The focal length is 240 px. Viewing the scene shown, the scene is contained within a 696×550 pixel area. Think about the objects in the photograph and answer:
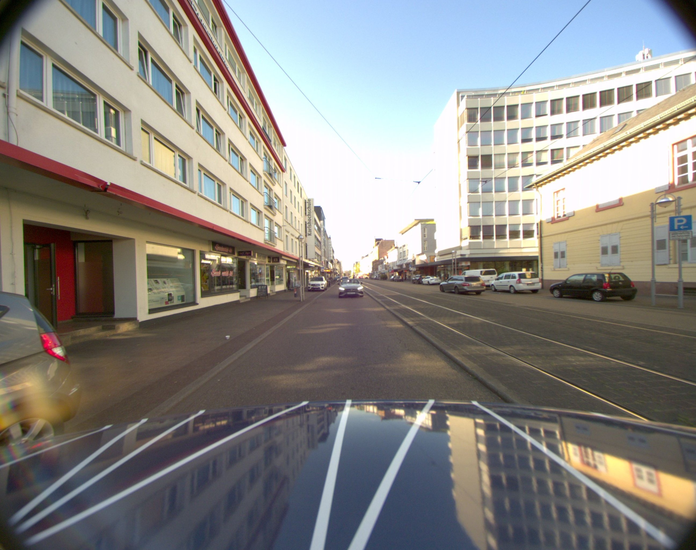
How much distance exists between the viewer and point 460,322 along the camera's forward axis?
7.94 m

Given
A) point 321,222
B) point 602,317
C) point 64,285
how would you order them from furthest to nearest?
point 321,222 → point 602,317 → point 64,285

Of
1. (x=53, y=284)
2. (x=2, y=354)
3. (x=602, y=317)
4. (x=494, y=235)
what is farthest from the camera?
(x=494, y=235)

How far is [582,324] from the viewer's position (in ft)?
24.3

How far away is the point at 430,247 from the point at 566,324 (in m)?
48.3

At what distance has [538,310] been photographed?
32.7ft

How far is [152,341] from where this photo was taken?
6609mm

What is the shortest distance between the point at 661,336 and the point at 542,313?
359 centimetres

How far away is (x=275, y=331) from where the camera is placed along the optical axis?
306 inches

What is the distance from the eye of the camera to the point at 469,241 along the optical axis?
109 feet

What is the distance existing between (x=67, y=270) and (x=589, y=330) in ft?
49.9

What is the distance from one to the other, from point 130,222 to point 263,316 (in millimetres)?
5510

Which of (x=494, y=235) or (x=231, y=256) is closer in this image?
(x=231, y=256)

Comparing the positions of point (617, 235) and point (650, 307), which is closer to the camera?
point (650, 307)

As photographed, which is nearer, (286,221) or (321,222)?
(286,221)

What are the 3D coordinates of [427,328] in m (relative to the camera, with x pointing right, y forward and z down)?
(2.28, 7.11, 1.48)

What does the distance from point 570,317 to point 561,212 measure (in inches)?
597

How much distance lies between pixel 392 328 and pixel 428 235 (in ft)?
163

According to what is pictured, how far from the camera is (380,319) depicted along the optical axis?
940 centimetres

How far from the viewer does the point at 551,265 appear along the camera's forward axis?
1967cm

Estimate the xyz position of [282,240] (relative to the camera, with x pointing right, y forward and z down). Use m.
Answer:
(-7.00, 25.41, -3.89)

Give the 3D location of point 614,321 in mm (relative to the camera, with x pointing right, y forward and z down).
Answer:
(8848, 8158, 1450)

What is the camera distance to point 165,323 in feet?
28.8
